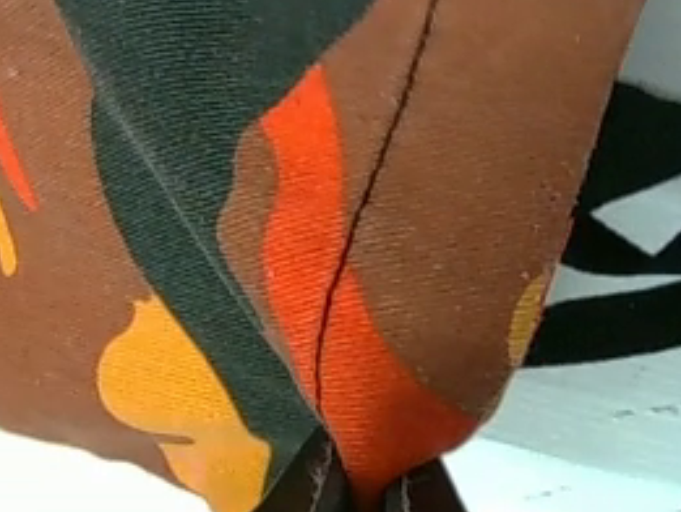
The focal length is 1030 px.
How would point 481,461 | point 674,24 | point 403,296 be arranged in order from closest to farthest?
point 403,296 < point 674,24 < point 481,461

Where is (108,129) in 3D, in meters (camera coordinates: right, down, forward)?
(-0.036, -0.020, 0.166)

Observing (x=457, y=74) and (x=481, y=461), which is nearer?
(x=457, y=74)

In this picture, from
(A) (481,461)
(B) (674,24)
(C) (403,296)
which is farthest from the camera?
(A) (481,461)

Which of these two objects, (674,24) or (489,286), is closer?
(489,286)

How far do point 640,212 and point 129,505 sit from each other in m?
0.172

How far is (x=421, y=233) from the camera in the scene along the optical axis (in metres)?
0.124

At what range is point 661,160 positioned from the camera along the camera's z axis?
187 millimetres

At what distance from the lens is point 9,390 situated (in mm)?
207

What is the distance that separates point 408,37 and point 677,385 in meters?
0.119

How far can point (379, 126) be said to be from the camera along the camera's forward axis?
0.127 m

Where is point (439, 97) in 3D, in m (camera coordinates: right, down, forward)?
(0.012, -0.019, 0.125)

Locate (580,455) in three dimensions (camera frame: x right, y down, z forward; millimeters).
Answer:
(56, 46, 231)

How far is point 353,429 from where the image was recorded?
0.125m

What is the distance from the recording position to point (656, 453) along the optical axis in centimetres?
22.3

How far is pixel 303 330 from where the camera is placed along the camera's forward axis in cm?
12.7

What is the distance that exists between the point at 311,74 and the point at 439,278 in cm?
3.2

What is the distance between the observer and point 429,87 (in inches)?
4.96

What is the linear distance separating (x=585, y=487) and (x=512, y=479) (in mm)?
17

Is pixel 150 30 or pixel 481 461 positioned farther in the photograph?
pixel 481 461

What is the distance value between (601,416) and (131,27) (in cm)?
13.3

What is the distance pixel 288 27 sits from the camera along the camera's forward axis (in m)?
0.137

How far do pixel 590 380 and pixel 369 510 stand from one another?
12.6 cm
